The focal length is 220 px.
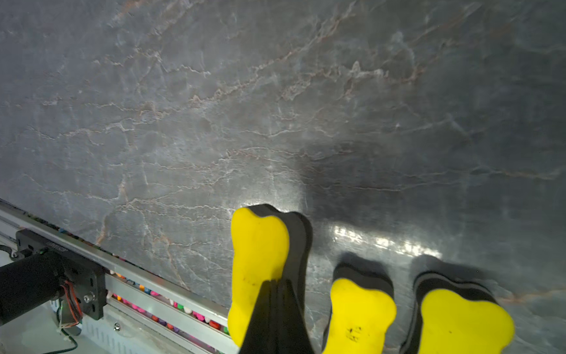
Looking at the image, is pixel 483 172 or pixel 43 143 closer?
pixel 483 172

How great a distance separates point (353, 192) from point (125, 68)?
232 mm

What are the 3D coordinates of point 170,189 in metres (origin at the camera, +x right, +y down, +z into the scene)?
(-0.109, 0.011, 0.205)

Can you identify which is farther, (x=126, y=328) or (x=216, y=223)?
(x=126, y=328)

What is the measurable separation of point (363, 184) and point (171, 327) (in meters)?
0.254

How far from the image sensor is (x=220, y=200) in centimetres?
18.7

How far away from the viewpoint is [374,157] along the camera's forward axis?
142mm

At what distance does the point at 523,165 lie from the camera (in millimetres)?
119

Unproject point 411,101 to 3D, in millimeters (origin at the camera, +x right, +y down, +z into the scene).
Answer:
(75, -41, 131)

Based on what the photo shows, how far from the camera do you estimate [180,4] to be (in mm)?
169

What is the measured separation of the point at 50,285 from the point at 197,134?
0.289 metres

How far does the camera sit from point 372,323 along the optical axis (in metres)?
0.135

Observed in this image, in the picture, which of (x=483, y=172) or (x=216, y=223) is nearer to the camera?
(x=483, y=172)

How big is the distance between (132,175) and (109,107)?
0.069 metres

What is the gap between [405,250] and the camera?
145 millimetres

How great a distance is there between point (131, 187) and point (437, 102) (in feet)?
0.887

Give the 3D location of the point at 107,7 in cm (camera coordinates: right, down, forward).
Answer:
(-16.8, -15.1, 19.6)

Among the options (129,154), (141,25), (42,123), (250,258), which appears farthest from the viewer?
(42,123)

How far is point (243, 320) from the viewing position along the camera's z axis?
98 millimetres

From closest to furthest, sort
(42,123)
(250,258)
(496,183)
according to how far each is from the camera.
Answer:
(250,258), (496,183), (42,123)

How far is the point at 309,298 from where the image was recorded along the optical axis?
0.173 meters

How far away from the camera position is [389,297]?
0.133 meters

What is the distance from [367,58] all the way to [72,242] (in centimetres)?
38.9
